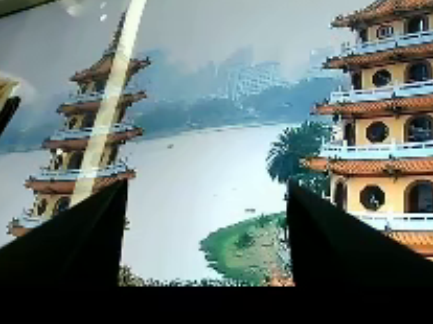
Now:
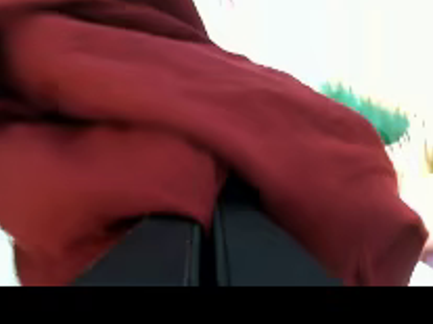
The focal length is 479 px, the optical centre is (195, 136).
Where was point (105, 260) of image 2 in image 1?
on the gripper
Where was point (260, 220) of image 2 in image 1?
on the gripper
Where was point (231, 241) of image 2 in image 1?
on the gripper
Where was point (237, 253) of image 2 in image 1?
on the gripper
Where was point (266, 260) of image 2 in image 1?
on the gripper
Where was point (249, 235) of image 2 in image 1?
on the gripper
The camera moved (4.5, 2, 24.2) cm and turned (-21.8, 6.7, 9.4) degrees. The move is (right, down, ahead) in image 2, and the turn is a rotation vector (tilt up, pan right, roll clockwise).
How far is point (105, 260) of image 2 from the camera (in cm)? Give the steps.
In image 1: it moves with the camera, so can't triangulate
Depth ≈ 10.7 cm
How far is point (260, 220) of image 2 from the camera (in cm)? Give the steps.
In image 1: it moves with the camera, so can't triangulate
Depth ≈ 13.0 cm
